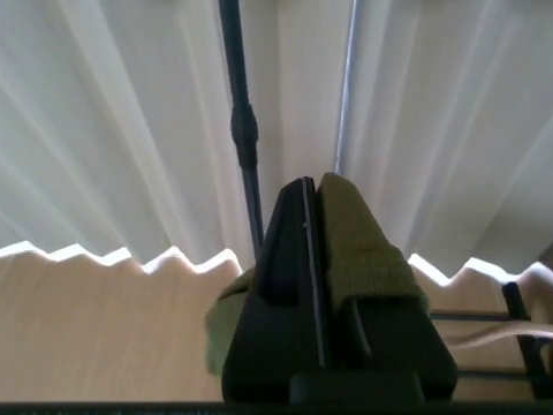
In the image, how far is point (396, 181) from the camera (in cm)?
88.6

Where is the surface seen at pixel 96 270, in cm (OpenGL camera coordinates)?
(-60.4, -20.9, -128.8)

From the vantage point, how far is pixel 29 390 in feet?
3.546

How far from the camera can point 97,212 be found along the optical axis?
1.054m

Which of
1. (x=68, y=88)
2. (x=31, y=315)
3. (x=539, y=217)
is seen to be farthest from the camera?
(x=31, y=315)

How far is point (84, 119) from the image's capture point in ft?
2.632

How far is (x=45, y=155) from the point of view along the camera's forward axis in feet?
2.919

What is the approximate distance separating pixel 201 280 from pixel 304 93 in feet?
2.495

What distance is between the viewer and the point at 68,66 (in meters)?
0.704

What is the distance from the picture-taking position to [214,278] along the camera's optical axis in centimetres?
124.4

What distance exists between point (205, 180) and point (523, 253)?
92.2 cm

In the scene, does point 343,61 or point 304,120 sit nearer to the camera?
point 343,61

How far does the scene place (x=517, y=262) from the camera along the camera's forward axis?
111.9cm

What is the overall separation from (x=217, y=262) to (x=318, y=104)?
0.727m

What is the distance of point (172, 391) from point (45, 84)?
2.698 feet

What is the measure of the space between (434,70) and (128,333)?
107.8 centimetres

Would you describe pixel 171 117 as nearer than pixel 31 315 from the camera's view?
Yes

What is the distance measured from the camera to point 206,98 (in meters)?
0.702

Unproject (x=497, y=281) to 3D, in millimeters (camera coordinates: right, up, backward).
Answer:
(695, -234, -1177)

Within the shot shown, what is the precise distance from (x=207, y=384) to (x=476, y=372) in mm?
743

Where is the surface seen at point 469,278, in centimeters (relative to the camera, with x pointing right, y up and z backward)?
(61.4, -22.6, -119.4)

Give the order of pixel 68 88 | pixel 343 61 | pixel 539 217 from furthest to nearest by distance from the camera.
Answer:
pixel 539 217
pixel 68 88
pixel 343 61

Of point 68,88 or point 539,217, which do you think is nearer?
point 68,88
